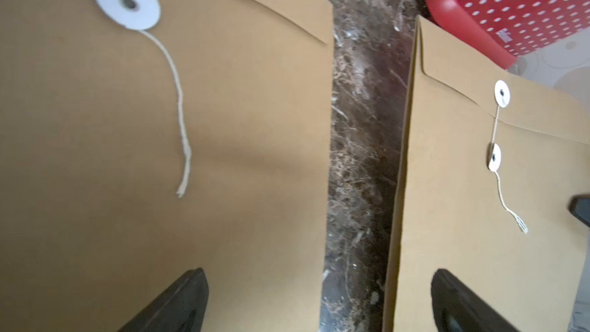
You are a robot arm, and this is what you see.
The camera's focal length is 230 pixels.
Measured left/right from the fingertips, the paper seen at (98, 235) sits 0.08 m to the left.
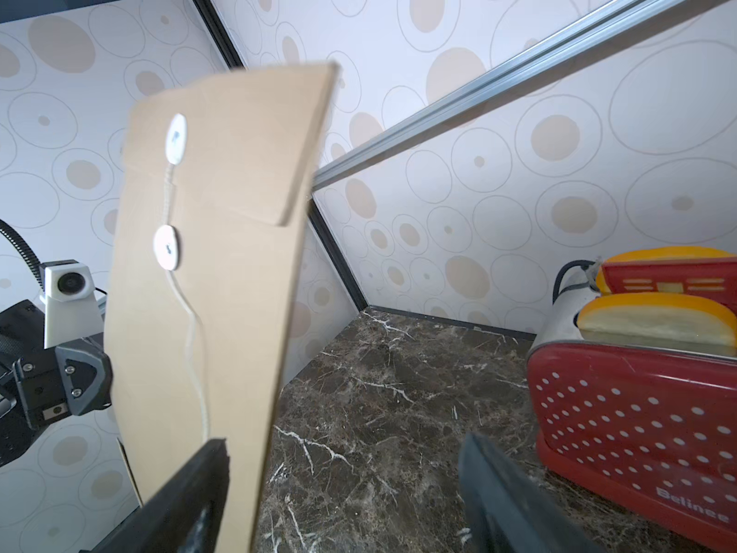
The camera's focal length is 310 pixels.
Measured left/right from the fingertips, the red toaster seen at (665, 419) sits 0.26 m to the right.
